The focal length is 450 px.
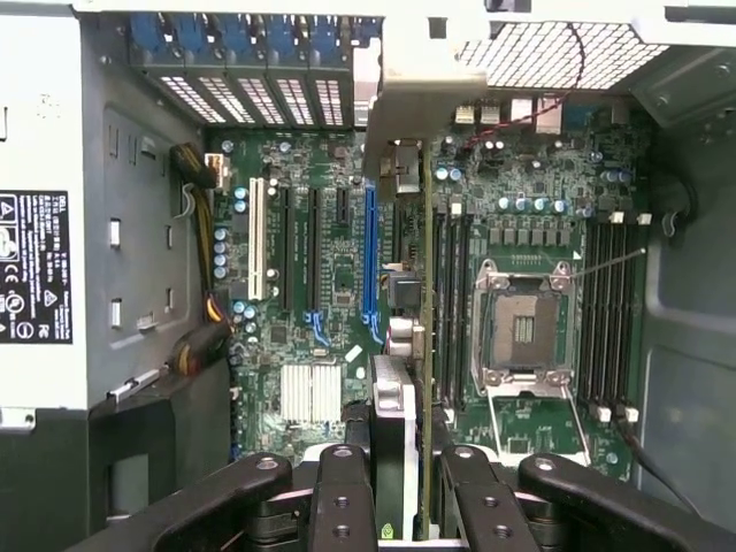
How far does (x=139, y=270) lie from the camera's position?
23.8 centimetres

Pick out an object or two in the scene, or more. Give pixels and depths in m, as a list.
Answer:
- gpu [418,346]: 0.134 m
- empty processor socket [522,327]: 0.337 m
- motherboard [335,298]: 0.335 m

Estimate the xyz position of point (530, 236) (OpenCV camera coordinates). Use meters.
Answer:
(0.120, -0.033, 0.332)

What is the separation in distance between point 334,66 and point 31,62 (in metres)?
0.129

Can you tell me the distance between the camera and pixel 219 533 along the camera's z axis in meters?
0.086

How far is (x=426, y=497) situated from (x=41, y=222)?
0.606 ft

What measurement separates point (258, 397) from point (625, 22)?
309 millimetres

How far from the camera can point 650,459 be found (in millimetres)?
328

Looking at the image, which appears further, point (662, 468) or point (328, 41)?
point (662, 468)

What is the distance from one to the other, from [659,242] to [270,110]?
0.950 ft

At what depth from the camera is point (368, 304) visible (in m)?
0.331

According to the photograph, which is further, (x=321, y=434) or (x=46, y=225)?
(x=321, y=434)

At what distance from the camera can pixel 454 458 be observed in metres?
0.107

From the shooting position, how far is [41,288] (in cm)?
18.8

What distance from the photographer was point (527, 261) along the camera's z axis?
1.102ft

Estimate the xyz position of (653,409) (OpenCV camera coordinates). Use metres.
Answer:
(0.211, 0.094, 0.329)

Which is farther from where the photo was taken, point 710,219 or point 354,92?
point 710,219

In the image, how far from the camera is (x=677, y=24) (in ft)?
0.647
